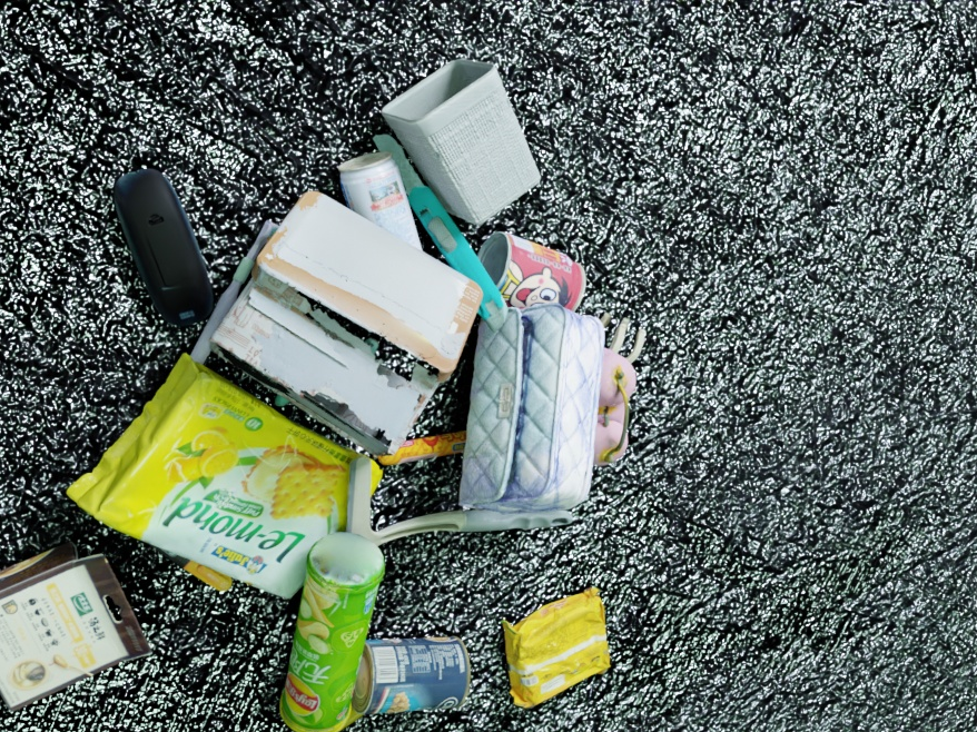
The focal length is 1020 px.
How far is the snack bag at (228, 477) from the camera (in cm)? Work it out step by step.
Opposite edges: (138, 415), (339, 531)
Physical size across the line of sight ≈ 20.9 cm
Size in the image = √((339 - 138)² + (531 - 415)²) = 232 px
Depth = focal length · physical size / size in the image = 1020 · 20.9 / 232 = 91.9 cm
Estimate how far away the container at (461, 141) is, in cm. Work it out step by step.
Opposite edges: (429, 75), (511, 203)
Physical size across the line of sight ≈ 13.6 cm
Size in the image = √((511 - 429)² + (203 - 75)²) = 152 px
Depth = focal length · physical size / size in the image = 1020 · 13.6 / 152 = 91.3 cm
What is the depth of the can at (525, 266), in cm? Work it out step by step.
Opposite edges: (478, 253), (585, 291)
Physical size across the line of sight ≈ 11.0 cm
Size in the image = √((585 - 478)² + (291 - 253)²) = 114 px
Depth = focal length · physical size / size in the image = 1020 · 11.0 / 114 = 98.4 cm
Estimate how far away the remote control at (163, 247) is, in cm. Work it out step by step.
Opposite edges: (132, 171), (196, 322)
Physical size across the line of sight ≈ 13.7 cm
Size in the image = √((196 - 132)² + (322 - 171)²) = 164 px
Depth = focal length · physical size / size in the image = 1020 · 13.7 / 164 = 85.2 cm
